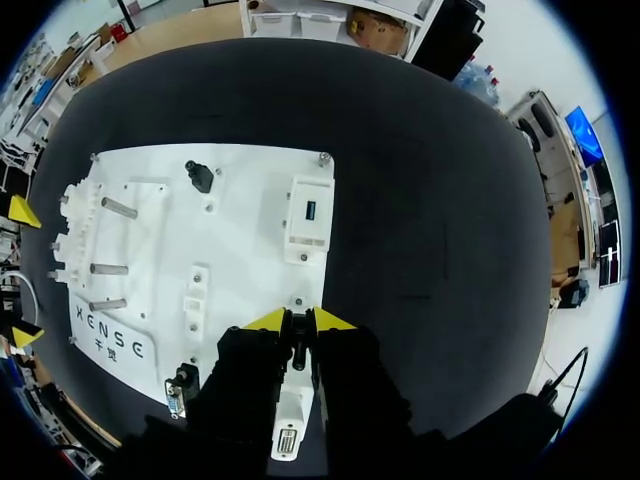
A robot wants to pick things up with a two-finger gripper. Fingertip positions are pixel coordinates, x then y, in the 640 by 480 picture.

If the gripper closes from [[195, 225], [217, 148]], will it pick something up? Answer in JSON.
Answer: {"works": true}

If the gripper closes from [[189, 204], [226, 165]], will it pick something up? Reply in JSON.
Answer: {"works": true}

